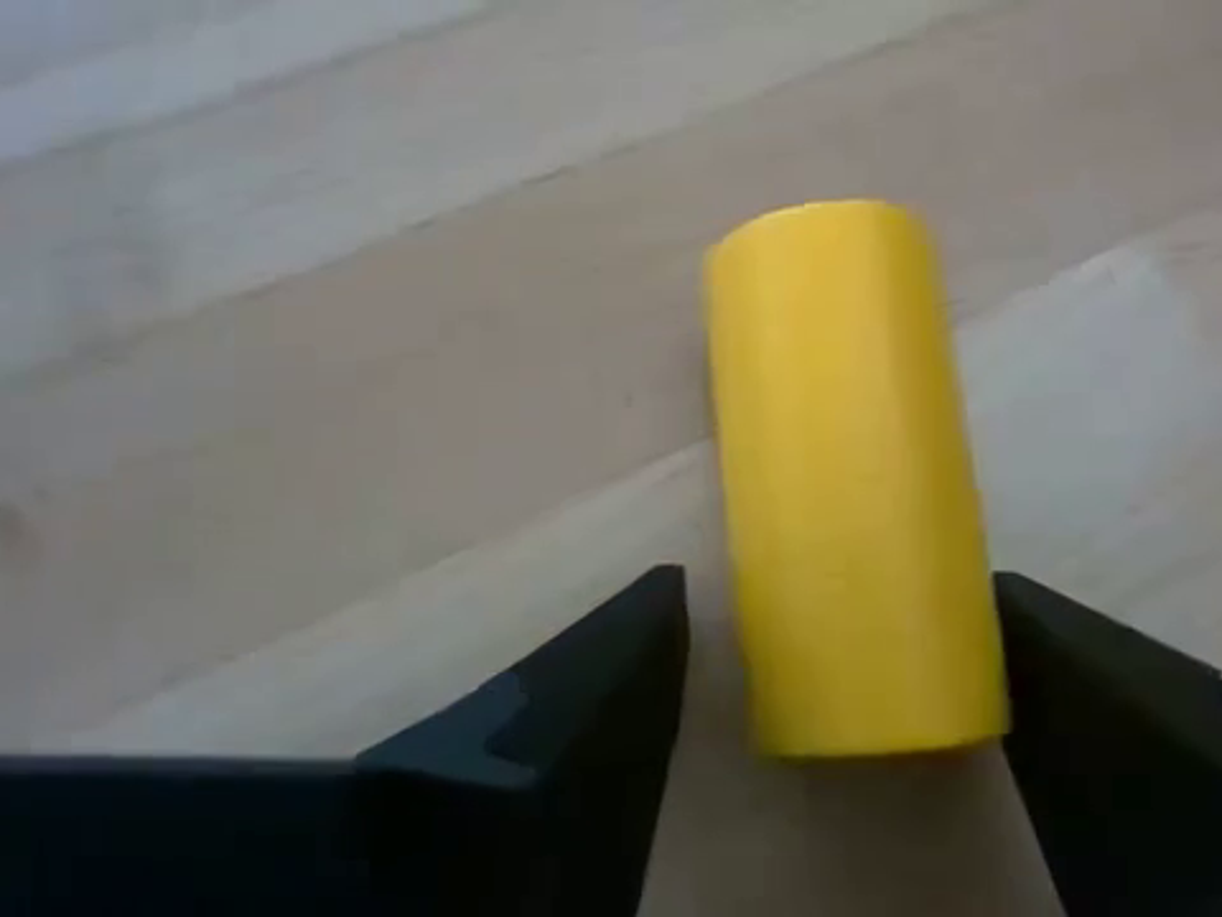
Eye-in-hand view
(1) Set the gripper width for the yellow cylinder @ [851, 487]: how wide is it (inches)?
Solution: 1.0 inches, roughly.
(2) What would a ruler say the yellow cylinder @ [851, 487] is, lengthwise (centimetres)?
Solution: It comes to about 5.7 centimetres.
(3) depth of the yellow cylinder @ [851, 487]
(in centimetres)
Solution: It's about 8.1 centimetres away.
